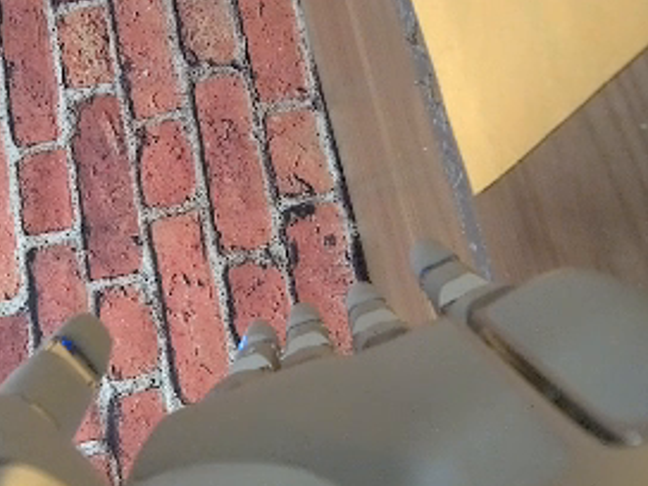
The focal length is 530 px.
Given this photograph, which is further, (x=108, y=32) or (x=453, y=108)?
(x=108, y=32)

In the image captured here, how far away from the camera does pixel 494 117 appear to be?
8.58 inches

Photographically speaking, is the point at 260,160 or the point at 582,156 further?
the point at 260,160

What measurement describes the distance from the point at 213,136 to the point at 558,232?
15.97 inches

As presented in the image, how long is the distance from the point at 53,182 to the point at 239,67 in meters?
0.23

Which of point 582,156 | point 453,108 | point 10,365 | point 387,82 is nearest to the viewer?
point 582,156

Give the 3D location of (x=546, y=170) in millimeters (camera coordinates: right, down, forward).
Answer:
(71, -22, 194)

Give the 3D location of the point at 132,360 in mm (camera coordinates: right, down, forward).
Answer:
(-191, 107, 498)

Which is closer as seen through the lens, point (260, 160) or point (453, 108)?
point (453, 108)

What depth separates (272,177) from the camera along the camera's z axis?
0.54 meters

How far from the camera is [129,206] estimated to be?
52.0cm

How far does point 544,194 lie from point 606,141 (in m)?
0.04

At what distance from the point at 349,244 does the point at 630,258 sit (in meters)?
0.37

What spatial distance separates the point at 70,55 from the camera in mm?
541

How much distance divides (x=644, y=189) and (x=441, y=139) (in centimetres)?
12.7

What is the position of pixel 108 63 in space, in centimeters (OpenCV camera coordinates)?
(-23.6, -18.1, 54.3)

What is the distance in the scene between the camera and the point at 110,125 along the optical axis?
20.96 inches

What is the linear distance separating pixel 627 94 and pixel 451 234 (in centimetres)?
14.5

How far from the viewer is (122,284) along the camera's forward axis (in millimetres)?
509

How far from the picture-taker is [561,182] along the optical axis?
18.7cm

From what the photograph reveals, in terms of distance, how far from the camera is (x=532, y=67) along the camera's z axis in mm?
186

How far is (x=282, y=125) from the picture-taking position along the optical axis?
0.55 meters

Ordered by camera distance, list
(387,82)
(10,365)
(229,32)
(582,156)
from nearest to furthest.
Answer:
1. (582,156)
2. (387,82)
3. (10,365)
4. (229,32)
